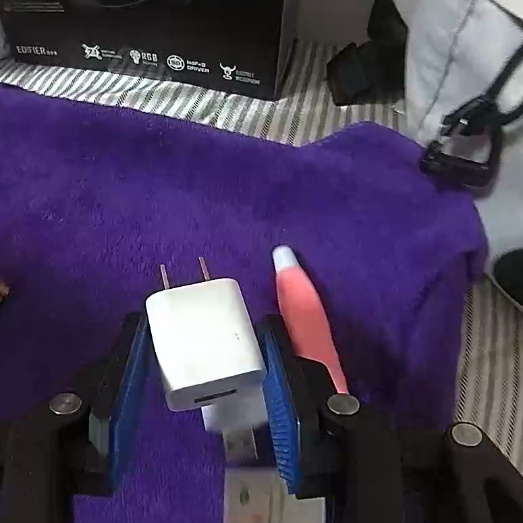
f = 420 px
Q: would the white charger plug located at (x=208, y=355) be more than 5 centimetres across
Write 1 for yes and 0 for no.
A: 0
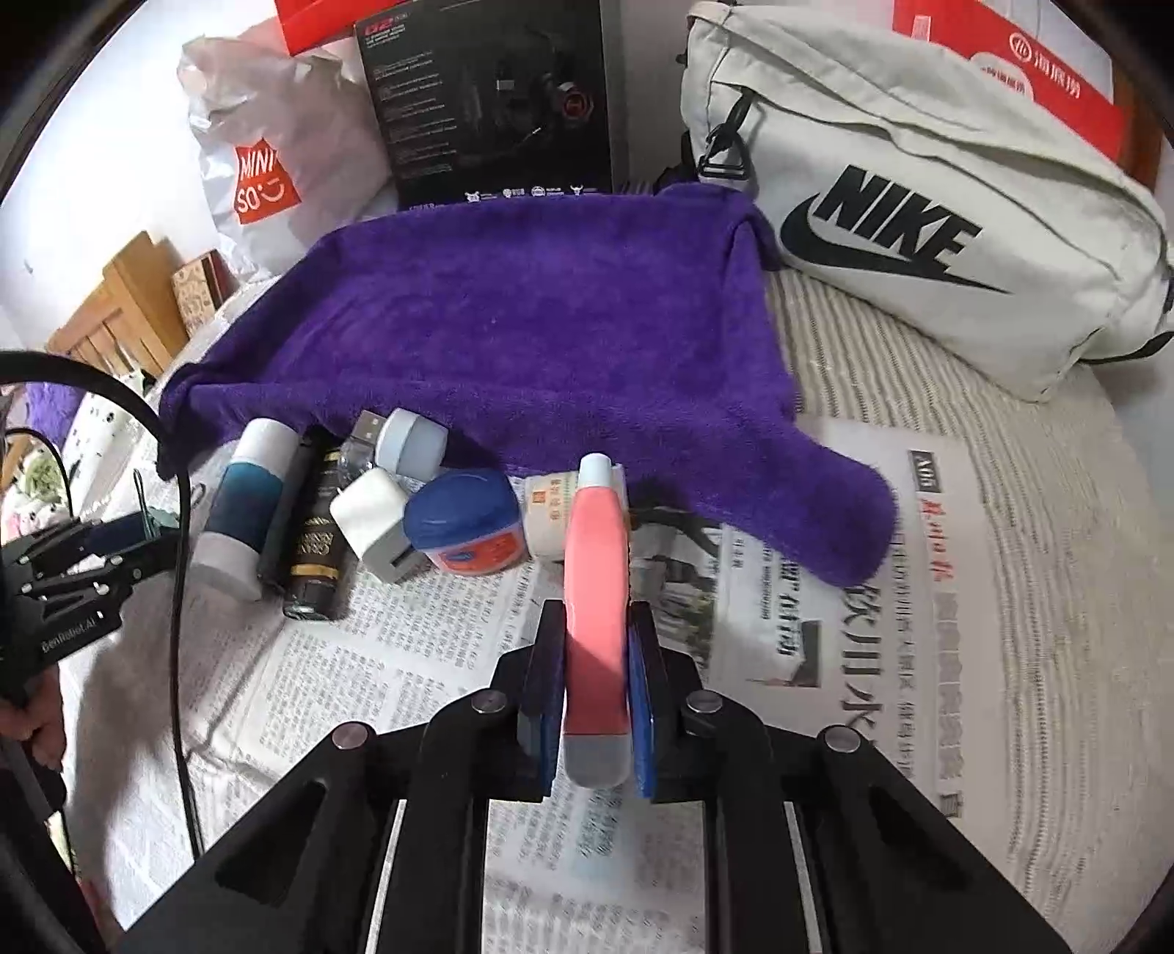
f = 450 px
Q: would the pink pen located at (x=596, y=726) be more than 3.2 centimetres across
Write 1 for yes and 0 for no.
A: 0
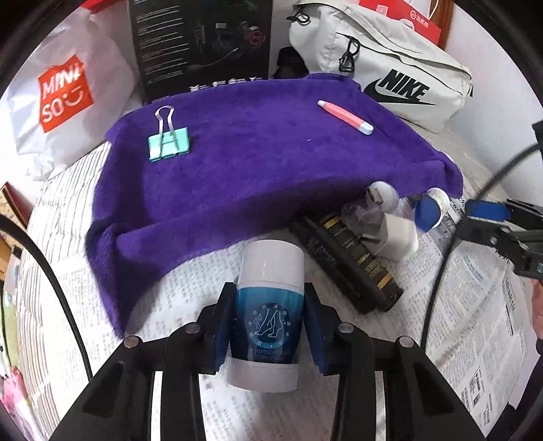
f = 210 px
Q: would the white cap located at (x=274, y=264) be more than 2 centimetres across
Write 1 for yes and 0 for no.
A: 1
